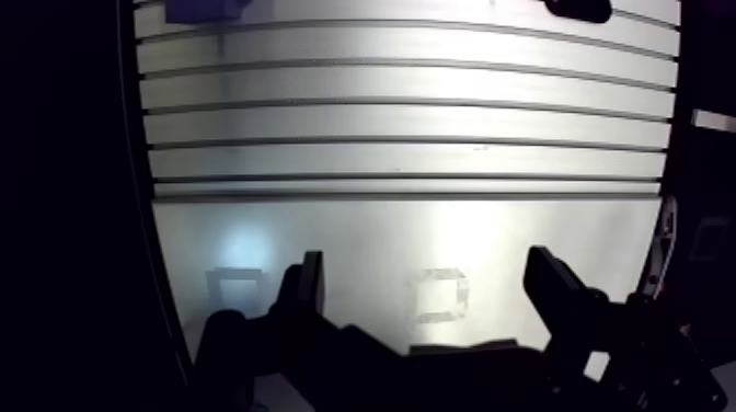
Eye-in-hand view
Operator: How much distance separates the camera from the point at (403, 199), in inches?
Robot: About 22.0 inches from the camera.
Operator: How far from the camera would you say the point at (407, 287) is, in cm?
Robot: Looks like 61.1 centimeters.
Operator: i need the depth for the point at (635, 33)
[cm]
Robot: The camera is 46.6 centimeters from the point at (635, 33).
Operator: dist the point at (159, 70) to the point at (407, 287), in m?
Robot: Roughly 0.467 meters.
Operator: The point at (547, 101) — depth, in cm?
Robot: 51.1 centimeters.
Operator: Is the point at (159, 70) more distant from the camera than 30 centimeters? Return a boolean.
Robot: True
